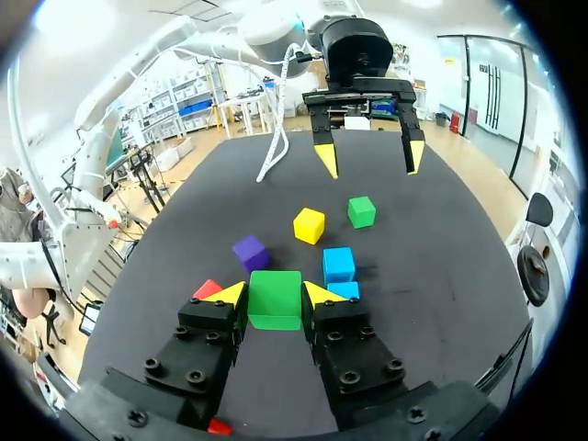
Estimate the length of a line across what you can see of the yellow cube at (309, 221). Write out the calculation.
True size ≈ 4.0 cm
Edges: (303, 240), (313, 211)
Size in pixels = √((313 − 303)² + (240 − 211)²) = 31 px
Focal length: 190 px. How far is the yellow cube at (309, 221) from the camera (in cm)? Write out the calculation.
Distance = focal length × true size ÷ size in pixels = 190 × 4.0 ÷ 31 = 24.5 cm
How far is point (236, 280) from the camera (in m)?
0.22
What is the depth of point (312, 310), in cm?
7.4
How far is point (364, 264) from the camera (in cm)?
21.2
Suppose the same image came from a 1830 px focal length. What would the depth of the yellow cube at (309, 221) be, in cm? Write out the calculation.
Distance = focal length × true size ÷ size in pixels = 1830 × 4.0 ÷ 31 = 236.1 cm
